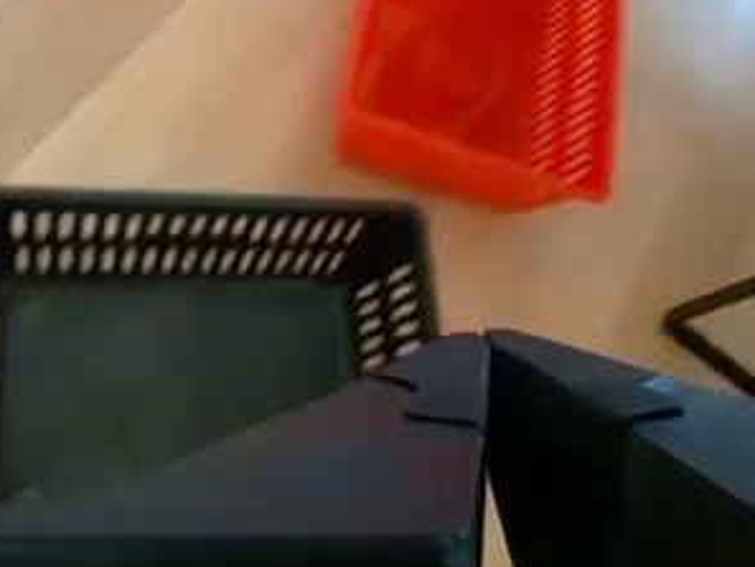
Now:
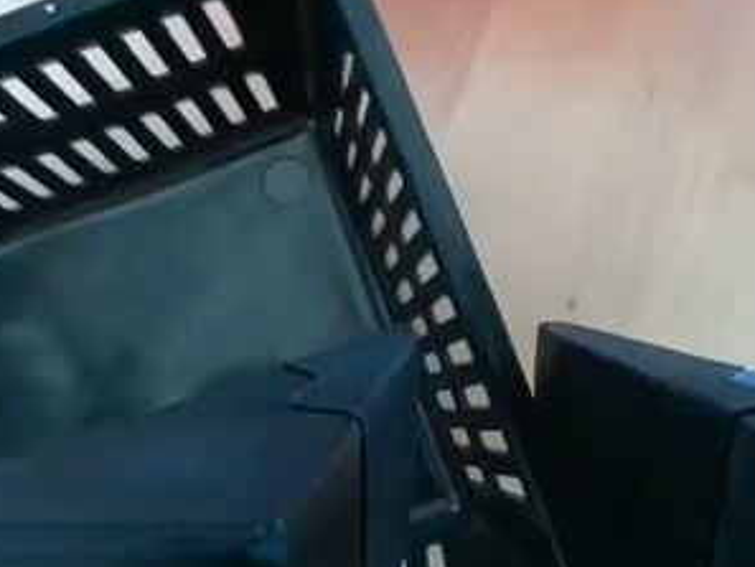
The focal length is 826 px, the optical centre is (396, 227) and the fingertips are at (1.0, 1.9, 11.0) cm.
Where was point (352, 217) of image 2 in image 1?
[351, 338]
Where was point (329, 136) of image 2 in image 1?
[352, 294]
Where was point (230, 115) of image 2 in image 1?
[314, 266]
